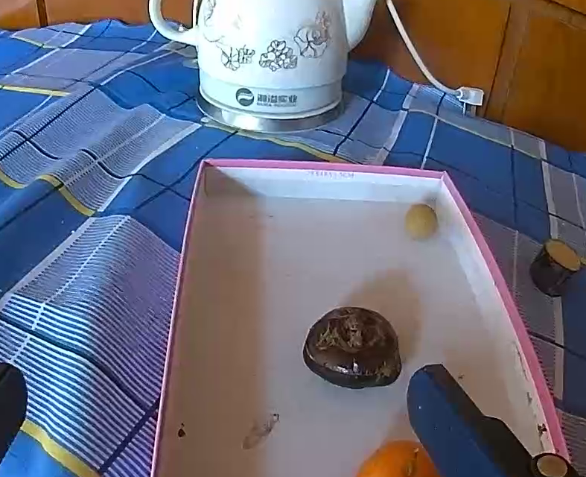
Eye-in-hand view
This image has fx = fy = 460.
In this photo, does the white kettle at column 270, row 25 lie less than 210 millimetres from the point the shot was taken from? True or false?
false
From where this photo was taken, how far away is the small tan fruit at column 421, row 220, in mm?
Roughly 319 millimetres.
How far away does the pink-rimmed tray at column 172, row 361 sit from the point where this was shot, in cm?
I'd estimate 20.0 centimetres.
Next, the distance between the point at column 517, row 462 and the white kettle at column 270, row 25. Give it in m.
The distance is about 0.369 metres.
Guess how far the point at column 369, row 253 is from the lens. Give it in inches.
The point at column 369, row 253 sits about 11.9 inches away.
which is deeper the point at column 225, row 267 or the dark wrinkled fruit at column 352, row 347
The point at column 225, row 267, it's more distant.
